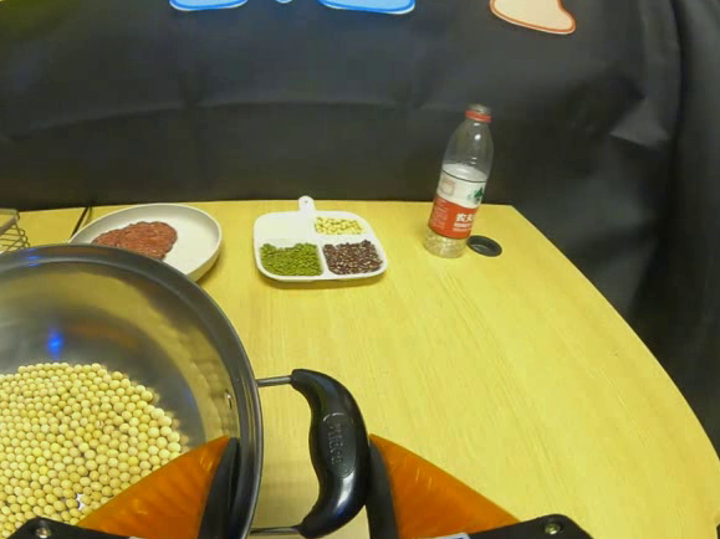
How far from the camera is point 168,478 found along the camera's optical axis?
0.094 meters

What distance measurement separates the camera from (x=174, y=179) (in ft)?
1.828

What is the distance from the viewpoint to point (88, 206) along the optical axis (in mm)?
530

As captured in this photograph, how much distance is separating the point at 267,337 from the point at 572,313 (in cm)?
37.9

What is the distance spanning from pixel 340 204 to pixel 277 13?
13.84 inches

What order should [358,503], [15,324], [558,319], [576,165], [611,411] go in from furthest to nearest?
[576,165] → [558,319] → [611,411] → [15,324] → [358,503]

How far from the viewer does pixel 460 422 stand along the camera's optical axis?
313 mm

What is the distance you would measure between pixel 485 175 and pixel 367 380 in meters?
0.317

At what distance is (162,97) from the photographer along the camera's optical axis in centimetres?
47.3

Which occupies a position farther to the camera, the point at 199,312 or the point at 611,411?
the point at 611,411

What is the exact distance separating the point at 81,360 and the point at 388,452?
19.4 cm

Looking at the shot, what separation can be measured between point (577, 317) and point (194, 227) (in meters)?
0.523

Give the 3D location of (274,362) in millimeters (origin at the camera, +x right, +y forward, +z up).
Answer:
(-76, 346, -95)

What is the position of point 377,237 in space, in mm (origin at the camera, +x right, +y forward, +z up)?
(25, 558, 50)

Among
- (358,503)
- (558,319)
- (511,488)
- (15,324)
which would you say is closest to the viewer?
(358,503)

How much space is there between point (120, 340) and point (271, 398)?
0.150m

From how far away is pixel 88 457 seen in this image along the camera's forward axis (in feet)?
0.481

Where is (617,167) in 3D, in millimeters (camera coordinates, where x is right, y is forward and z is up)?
(522, 650, 227)

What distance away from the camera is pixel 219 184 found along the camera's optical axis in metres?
0.581

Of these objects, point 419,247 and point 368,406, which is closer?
point 368,406

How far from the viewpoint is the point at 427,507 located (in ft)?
0.291

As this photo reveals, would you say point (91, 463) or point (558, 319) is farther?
point (558, 319)

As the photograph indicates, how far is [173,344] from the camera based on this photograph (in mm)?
188
